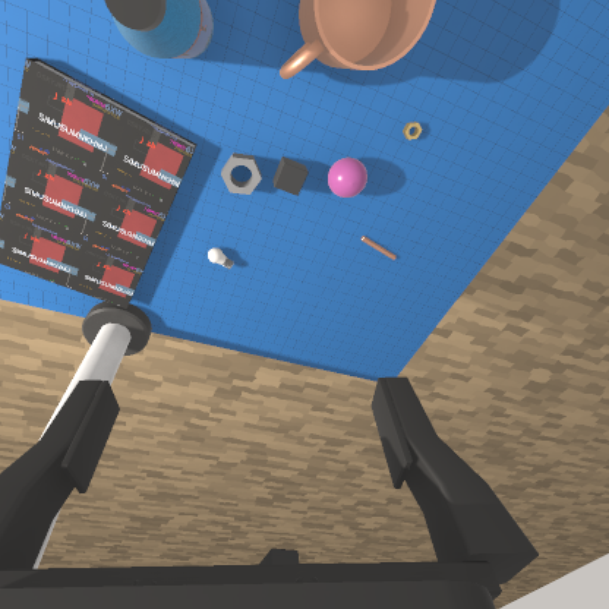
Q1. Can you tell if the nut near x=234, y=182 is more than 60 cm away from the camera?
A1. No

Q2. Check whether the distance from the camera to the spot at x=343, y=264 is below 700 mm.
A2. Yes

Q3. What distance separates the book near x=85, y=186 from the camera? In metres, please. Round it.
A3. 0.34 m

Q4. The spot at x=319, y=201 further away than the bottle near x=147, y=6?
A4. Yes

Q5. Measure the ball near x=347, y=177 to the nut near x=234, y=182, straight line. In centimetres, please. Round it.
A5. 12 cm

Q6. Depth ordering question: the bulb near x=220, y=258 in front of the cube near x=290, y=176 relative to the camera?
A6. No

